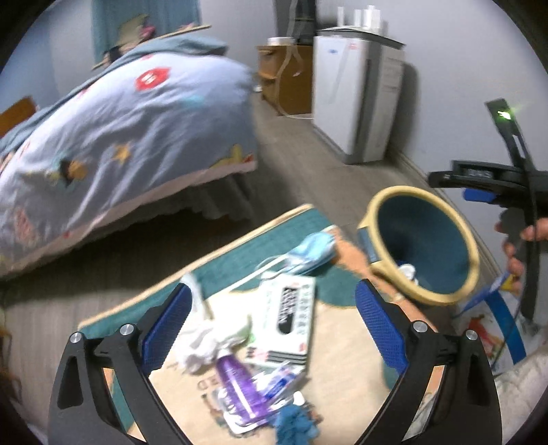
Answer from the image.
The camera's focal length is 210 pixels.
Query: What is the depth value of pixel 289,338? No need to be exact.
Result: ~23 cm
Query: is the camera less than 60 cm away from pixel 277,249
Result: yes
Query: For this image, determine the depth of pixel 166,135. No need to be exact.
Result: ~32 cm
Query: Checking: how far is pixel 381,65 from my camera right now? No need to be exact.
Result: ~54 cm
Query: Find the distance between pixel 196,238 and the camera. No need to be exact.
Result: ~64 cm
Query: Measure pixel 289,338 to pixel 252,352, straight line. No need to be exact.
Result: ~5 cm
